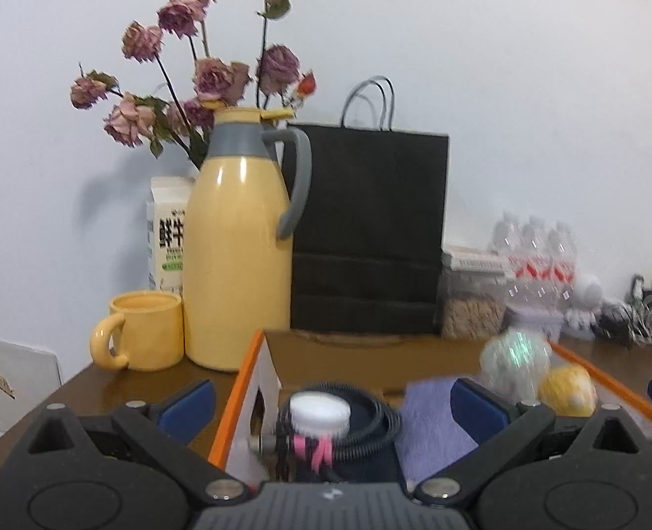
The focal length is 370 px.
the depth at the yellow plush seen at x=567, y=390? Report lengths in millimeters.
Depth: 237 mm.
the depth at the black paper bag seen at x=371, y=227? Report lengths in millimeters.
Depth: 549 mm.
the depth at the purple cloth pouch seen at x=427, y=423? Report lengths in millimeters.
Depth: 256 mm.
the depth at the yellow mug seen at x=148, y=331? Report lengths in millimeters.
Depth: 390 mm.
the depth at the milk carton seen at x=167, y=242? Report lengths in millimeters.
Depth: 482 mm.
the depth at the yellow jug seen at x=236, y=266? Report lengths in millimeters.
Depth: 406 mm.
